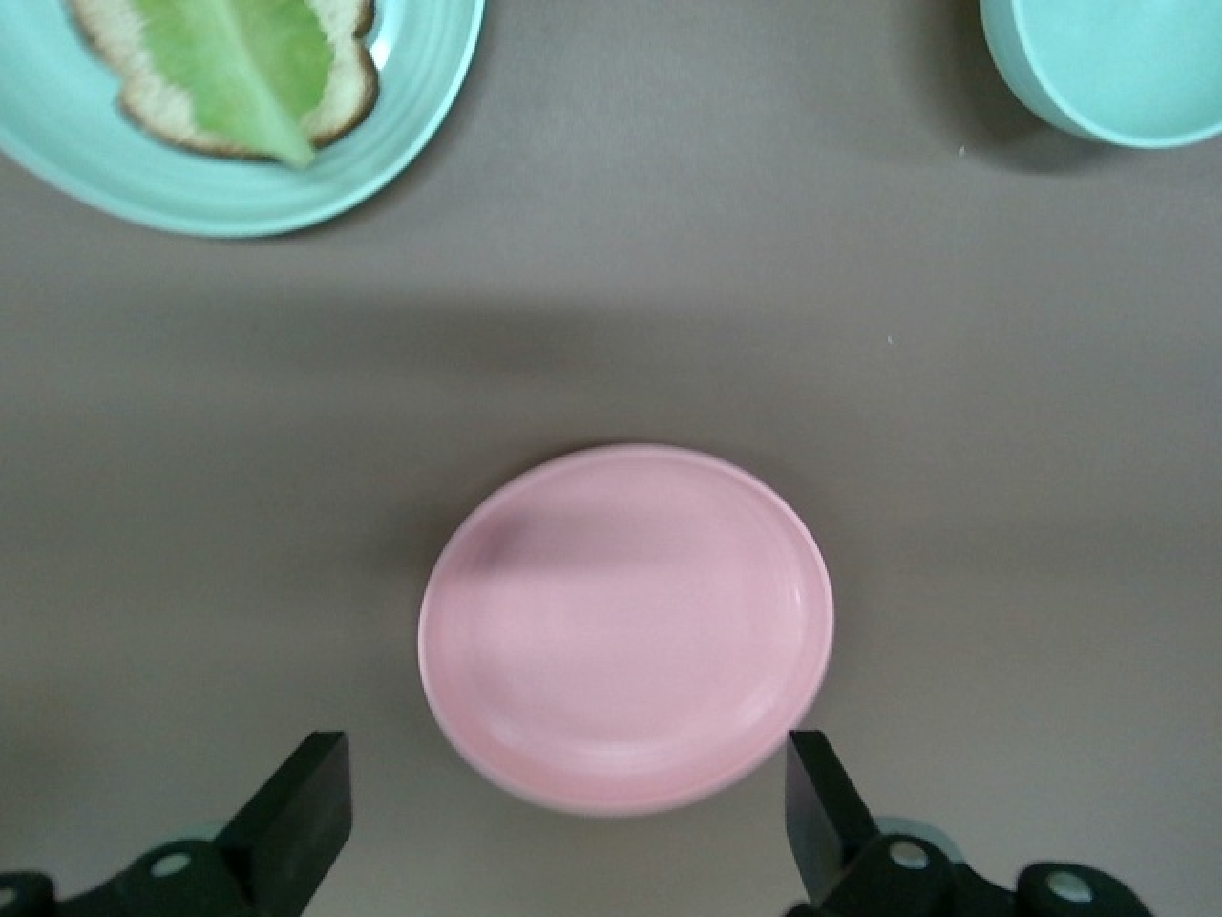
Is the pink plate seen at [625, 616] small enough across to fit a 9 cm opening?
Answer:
No
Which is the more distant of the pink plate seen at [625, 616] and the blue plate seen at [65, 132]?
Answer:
The pink plate
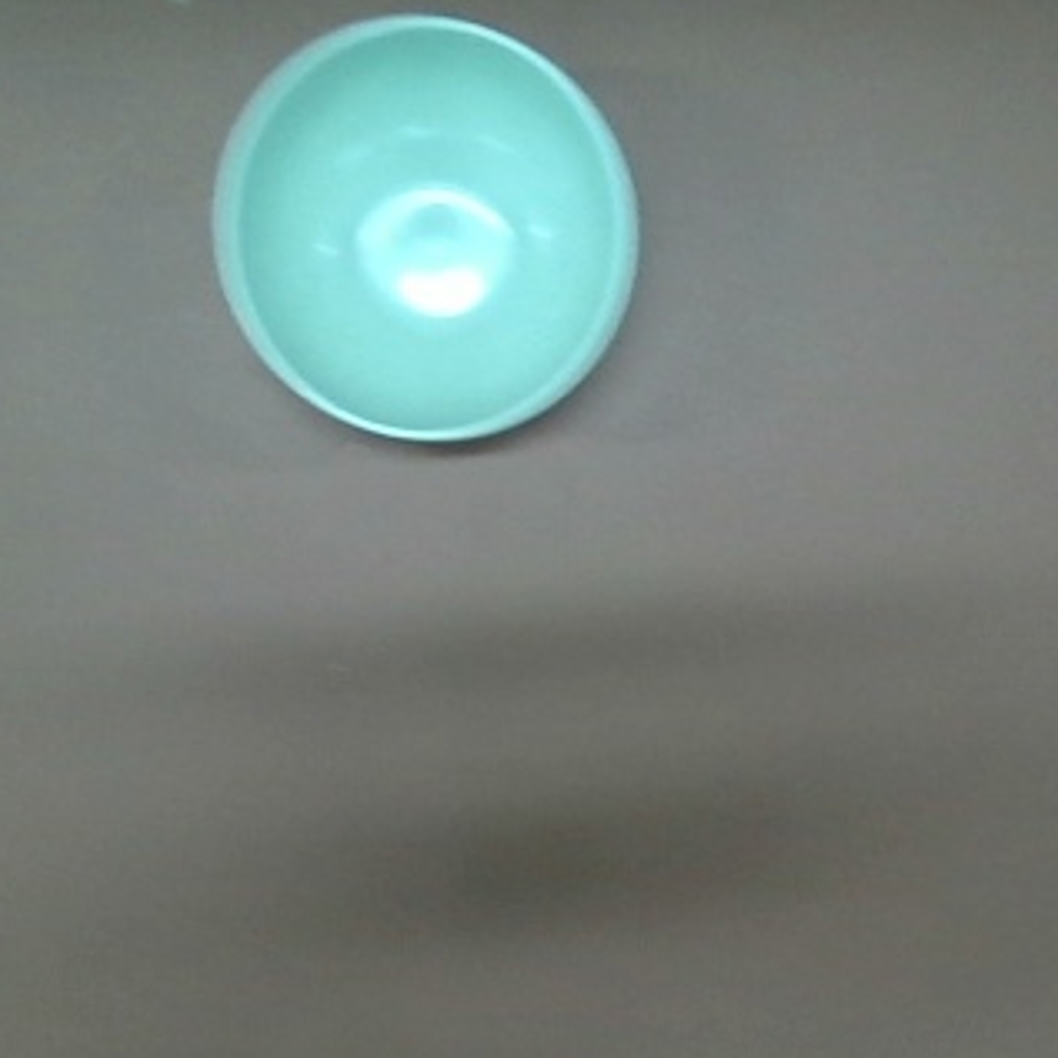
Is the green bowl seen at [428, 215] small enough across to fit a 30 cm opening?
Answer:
Yes
